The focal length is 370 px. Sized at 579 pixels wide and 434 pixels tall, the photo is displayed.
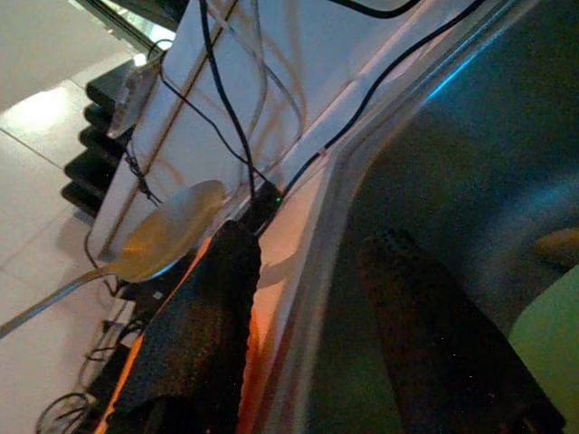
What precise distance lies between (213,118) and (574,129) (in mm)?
387

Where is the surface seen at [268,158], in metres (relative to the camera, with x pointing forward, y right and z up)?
(0.522, -0.031, 0.076)

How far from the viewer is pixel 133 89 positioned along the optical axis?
0.443 m

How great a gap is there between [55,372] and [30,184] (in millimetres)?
410

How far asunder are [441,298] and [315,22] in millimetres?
377

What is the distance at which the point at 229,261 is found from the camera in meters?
0.084

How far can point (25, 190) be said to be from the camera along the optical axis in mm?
797

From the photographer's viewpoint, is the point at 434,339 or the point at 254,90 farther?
the point at 254,90

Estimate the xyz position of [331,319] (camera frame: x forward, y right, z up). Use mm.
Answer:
(237, 27, -71)

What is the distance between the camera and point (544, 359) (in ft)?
0.794

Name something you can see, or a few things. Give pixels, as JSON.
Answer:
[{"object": "spoon", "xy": [172, 231]}]

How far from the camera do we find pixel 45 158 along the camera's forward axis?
852 millimetres

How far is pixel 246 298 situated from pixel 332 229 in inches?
9.05

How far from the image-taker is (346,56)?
40.1cm

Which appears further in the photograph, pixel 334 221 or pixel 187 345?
pixel 334 221

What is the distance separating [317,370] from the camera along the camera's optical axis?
0.687ft

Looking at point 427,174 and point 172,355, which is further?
point 427,174

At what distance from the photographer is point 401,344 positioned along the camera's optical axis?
0.072 meters
